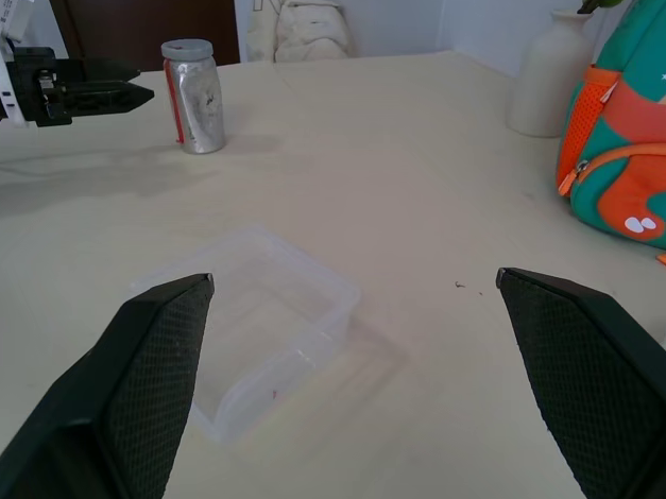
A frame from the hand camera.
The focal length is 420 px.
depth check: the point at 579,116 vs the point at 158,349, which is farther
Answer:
Of the pair the point at 579,116 and the point at 158,349, the one farther out is the point at 579,116.
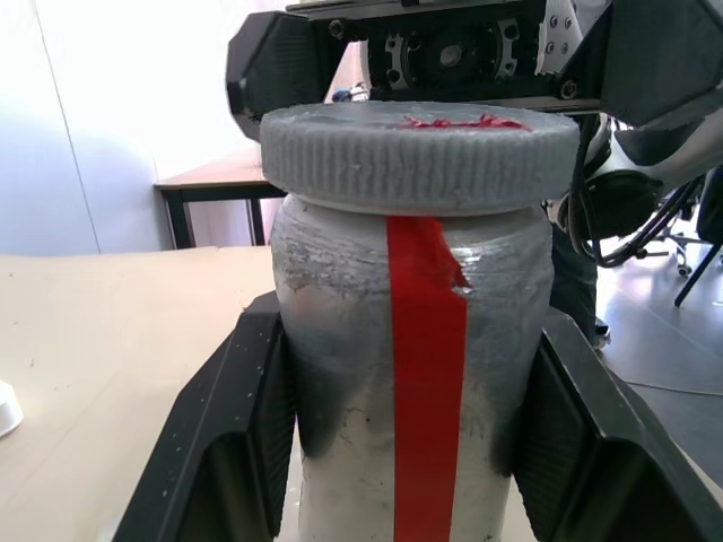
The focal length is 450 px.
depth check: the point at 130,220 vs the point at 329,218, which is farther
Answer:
Of the pair the point at 130,220 and the point at 329,218, the one farther out is the point at 130,220.
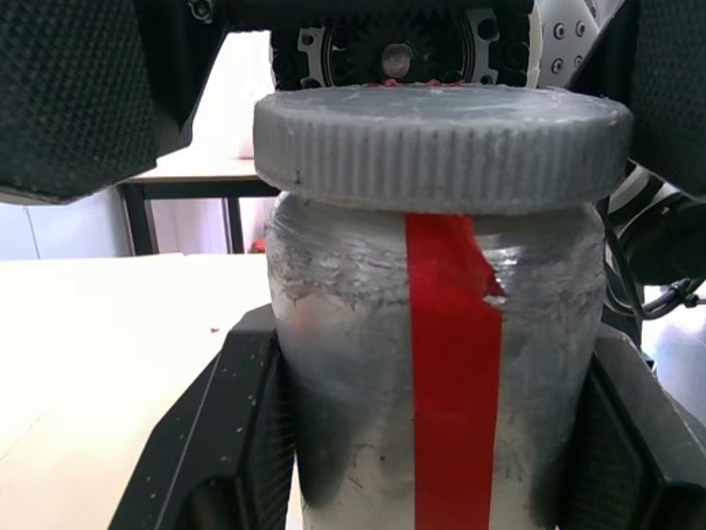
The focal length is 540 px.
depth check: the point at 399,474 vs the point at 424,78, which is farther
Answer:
Of the pair the point at 399,474 and the point at 424,78, the one farther out is the point at 424,78.
